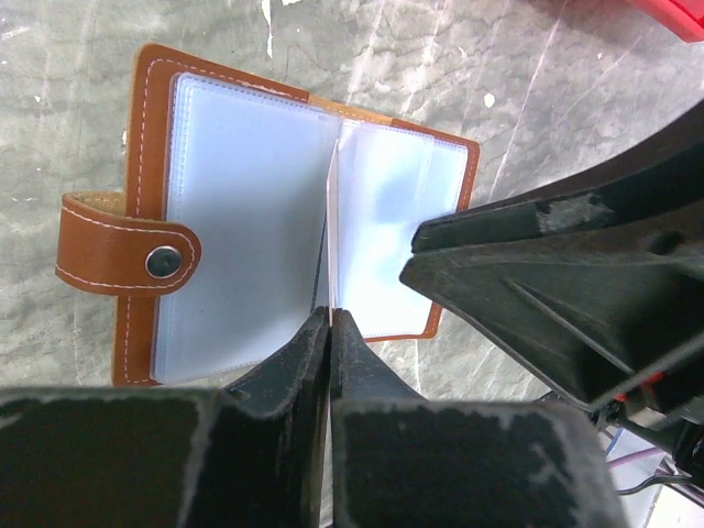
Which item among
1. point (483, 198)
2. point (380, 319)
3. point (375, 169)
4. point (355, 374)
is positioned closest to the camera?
point (355, 374)

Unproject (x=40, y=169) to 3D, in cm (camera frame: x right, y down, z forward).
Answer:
(-8.8, -2.8, 12.1)

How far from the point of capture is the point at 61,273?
0.357 ft

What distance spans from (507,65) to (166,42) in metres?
0.160

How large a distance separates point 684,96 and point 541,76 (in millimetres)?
188

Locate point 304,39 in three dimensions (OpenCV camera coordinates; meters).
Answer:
(-0.017, -0.081, 0.152)

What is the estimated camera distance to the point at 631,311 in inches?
5.24

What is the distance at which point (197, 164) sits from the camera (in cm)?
12.7

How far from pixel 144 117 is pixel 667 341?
0.162m

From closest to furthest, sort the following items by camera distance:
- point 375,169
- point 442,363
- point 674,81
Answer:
point 375,169 → point 442,363 → point 674,81

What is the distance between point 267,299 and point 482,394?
0.194 meters

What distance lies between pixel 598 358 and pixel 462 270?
56 mm

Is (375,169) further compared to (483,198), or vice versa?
(483,198)

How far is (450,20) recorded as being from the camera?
0.185m

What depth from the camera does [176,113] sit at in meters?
0.118

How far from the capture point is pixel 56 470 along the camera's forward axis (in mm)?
30

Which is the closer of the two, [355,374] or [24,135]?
[355,374]

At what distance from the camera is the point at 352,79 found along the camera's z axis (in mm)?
167

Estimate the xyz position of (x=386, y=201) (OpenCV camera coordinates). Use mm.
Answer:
(16, -28, 188)

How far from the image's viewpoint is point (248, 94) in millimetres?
130

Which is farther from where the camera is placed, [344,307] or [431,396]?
[431,396]

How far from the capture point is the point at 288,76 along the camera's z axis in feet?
0.502
